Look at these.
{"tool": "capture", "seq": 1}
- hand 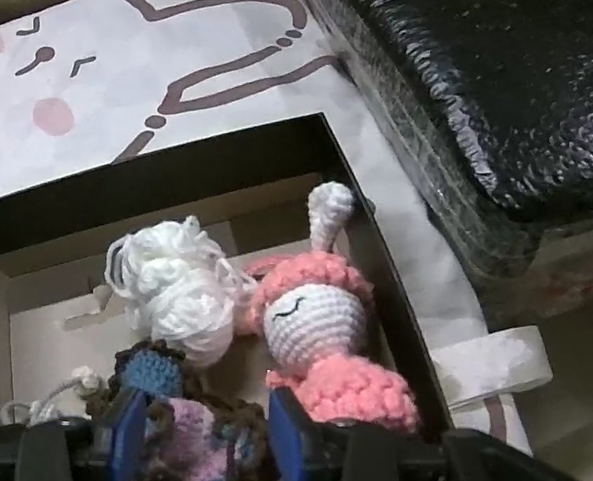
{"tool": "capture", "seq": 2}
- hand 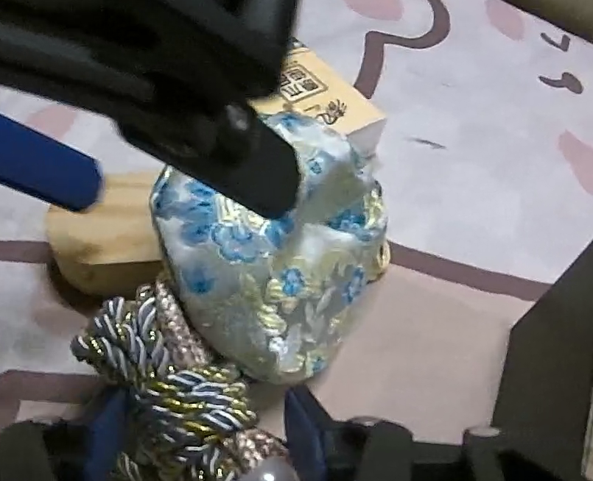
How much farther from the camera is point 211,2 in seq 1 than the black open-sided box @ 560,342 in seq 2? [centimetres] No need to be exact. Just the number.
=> 26
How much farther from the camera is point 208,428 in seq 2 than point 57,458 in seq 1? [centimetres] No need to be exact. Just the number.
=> 7
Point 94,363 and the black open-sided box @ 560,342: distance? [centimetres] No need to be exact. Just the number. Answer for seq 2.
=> 15
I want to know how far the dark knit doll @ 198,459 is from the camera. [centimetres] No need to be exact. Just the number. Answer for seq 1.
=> 19
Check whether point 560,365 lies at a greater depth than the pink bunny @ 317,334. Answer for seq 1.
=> yes
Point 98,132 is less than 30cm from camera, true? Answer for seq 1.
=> no
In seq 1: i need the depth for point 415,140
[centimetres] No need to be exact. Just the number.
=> 30
